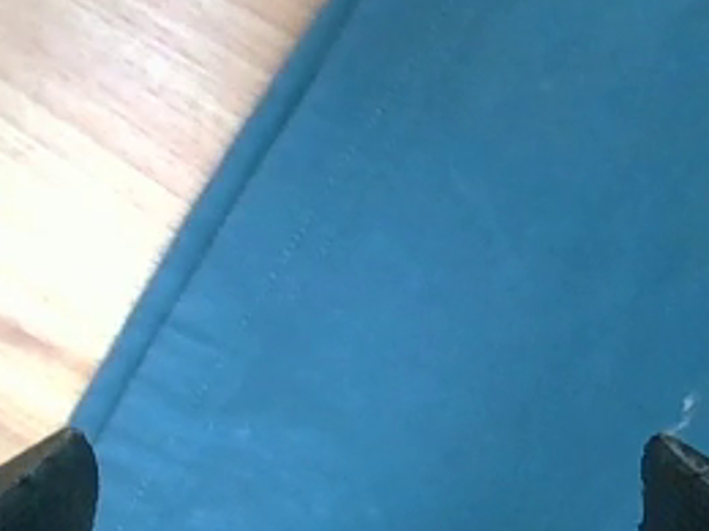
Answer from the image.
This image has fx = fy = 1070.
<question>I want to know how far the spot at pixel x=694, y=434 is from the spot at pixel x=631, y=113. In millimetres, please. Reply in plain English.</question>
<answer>About 78 millimeters, straight-line.</answer>
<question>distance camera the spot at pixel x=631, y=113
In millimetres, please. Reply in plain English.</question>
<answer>The camera is 219 millimeters from the spot at pixel x=631, y=113.</answer>
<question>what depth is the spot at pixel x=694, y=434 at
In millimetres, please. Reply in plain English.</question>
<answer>Somewhere near 244 millimeters.</answer>
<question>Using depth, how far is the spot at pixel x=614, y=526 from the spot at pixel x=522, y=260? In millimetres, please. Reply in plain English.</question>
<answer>Close to 73 millimeters.</answer>
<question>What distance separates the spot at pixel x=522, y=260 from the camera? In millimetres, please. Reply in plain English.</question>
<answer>It's about 231 millimeters away.</answer>
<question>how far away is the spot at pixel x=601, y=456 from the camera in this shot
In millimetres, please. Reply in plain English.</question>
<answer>Approximately 246 millimeters.</answer>
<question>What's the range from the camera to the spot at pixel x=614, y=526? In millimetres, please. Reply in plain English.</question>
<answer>Approximately 253 millimeters.</answer>
